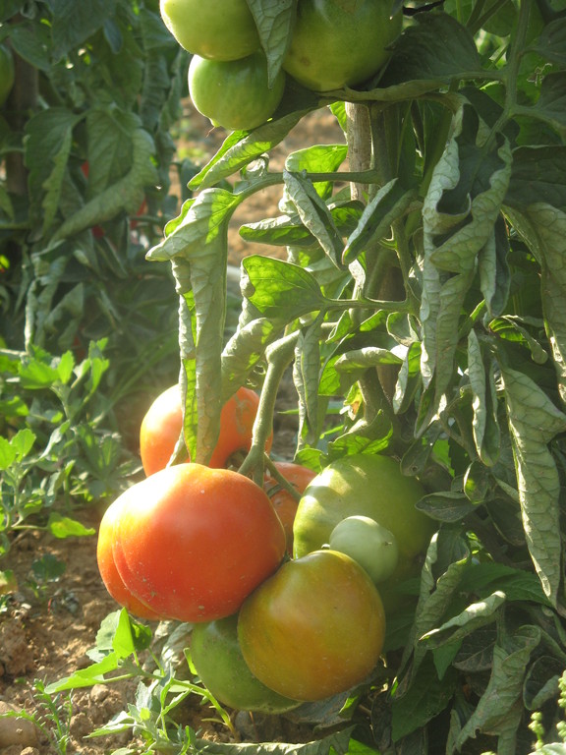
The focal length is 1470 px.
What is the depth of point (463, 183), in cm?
57.9
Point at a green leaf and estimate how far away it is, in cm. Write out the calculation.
Position in the image: (456, 243)
Edge pixels: (421, 432), (477, 116)
Size in the image = √((477 − 421)² + (432 − 116)²) = 321 px
True size ≈ 12.4 cm
Distance = focal length × true size / size in the image = 1470 × 12.4 / 321 = 56.8 cm
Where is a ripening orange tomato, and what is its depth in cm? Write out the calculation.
Position in the image: (195, 542)
Edge pixels: (112, 548), (283, 534)
Size in the image = √((283 − 112)² + (548 − 534)²) = 172 px
True size ≈ 7.7 cm
Distance = focal length × true size / size in the image = 1470 × 7.7 / 172 = 65.8 cm
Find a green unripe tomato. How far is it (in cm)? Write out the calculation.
Position in the image: (369, 500)
Edge pixels: (309, 485), (428, 542)
Size in the image = √((428 − 309)² + (542 − 485)²) = 132 px
True size ≈ 6.3 cm
Distance = focal length × true size / size in the image = 1470 × 6.3 / 132 = 70.2 cm
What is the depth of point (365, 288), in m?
0.685
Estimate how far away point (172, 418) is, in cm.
74.2
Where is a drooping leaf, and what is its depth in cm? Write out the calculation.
Position in the image: (201, 307)
Edge pixels: (201, 193), (201, 462)
Size in the image = 462 − 193 = 269 px
True size ≈ 11.8 cm
Distance = focal length × true size / size in the image = 1470 × 11.8 / 269 = 64.5 cm
